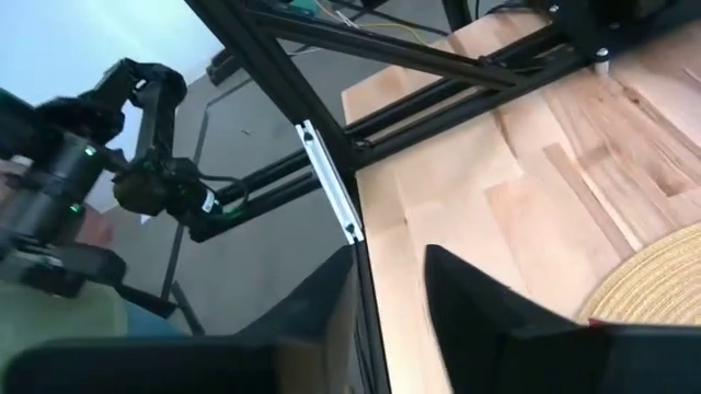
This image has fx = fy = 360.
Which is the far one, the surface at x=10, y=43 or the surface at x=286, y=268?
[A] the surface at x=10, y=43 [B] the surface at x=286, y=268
A
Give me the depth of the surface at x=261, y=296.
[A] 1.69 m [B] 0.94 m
A
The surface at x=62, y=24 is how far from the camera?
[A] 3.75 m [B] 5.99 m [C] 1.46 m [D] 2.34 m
D
